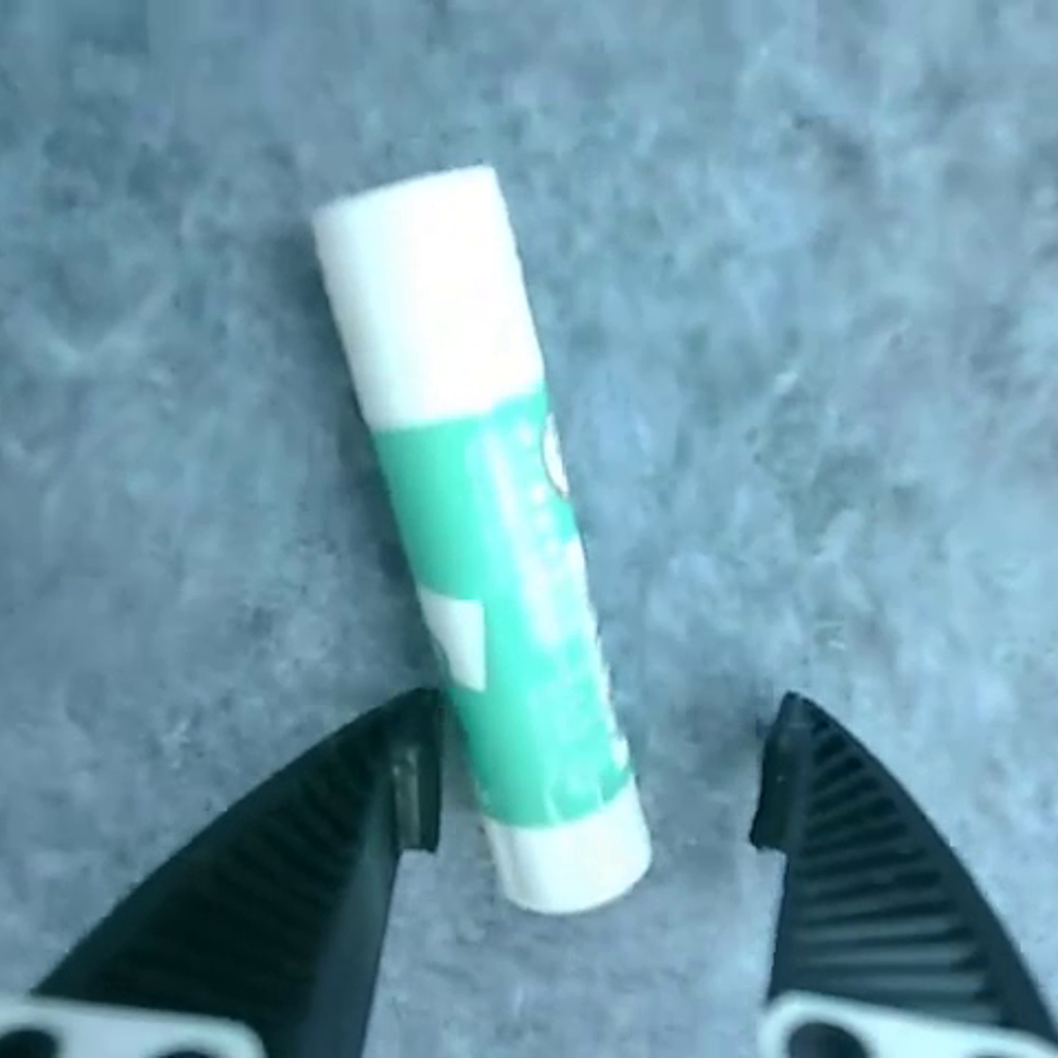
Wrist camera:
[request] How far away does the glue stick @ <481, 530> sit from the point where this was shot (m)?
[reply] Roughly 0.106 m.
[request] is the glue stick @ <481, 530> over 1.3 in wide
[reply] No.
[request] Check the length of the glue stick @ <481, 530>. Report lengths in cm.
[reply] I make the glue stick @ <481, 530> about 8.5 cm.
